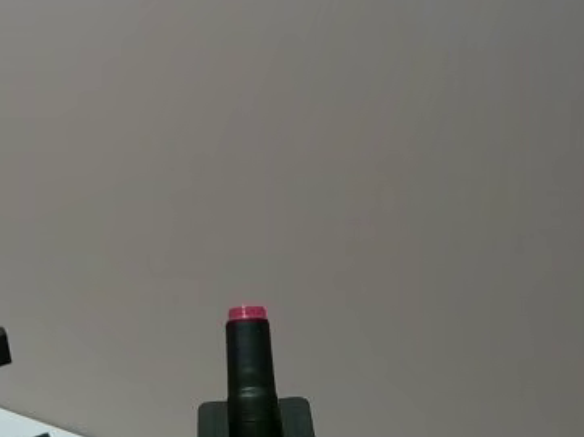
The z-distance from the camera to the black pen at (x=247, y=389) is 15.1 centimetres.
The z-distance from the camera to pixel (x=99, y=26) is 43.5 centimetres.
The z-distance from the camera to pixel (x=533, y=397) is 36.4 centimetres.
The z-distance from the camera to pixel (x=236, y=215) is 42.1 centimetres.
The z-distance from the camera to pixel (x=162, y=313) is 47.2 centimetres.
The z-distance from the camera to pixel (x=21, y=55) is 47.4 centimetres.
